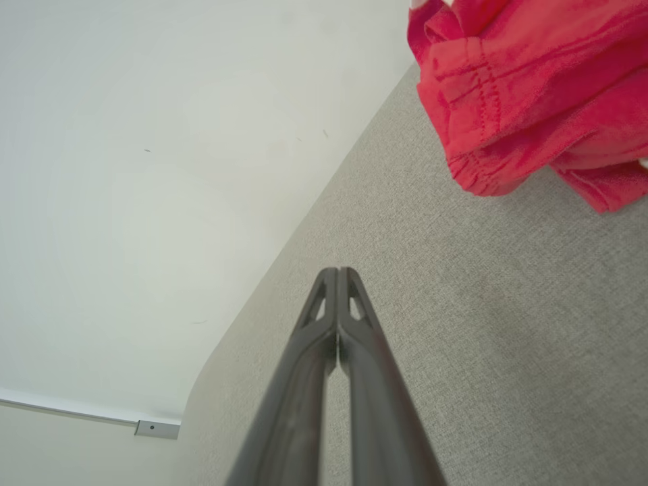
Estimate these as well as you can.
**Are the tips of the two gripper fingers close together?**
Yes, the tips of the two fingers are close together.

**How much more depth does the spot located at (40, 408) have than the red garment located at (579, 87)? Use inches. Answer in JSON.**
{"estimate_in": 30.3}

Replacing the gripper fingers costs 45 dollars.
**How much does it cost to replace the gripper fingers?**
45 dollars

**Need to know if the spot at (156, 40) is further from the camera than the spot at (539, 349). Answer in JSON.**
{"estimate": true}

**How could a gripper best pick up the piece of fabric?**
Pinch a raised fold and lift gently.

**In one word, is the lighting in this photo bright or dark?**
Bright

